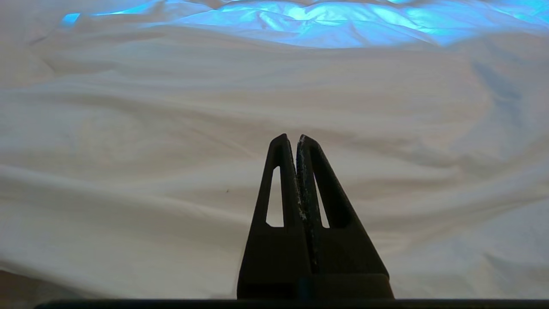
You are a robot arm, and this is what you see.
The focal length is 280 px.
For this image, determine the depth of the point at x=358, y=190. 10.4 in
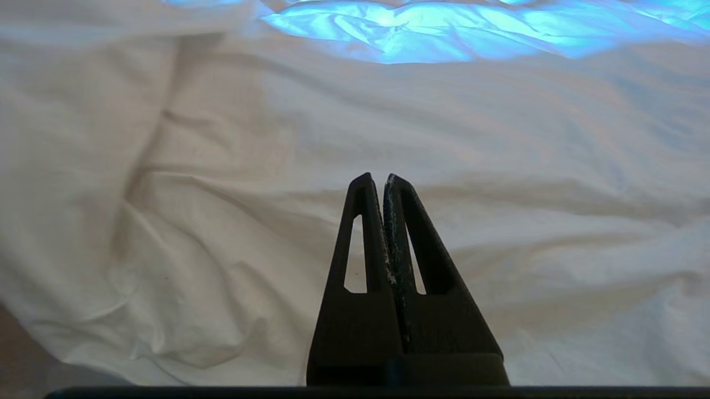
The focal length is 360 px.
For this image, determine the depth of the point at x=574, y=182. 12.7 in
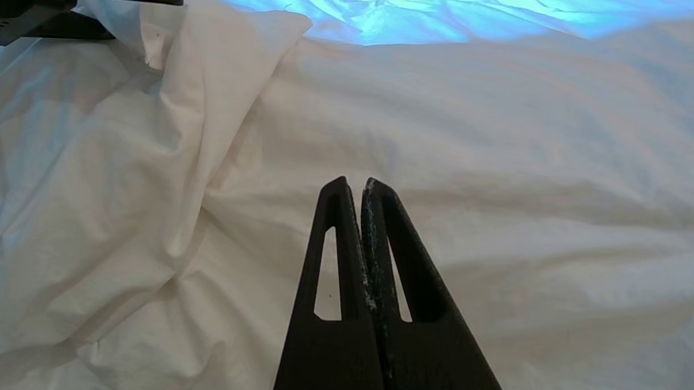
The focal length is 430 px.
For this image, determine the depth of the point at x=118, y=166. 11.8 in
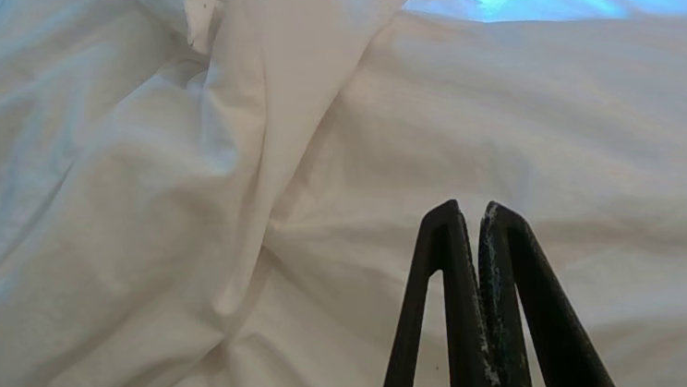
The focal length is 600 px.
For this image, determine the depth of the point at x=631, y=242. 11.9 in
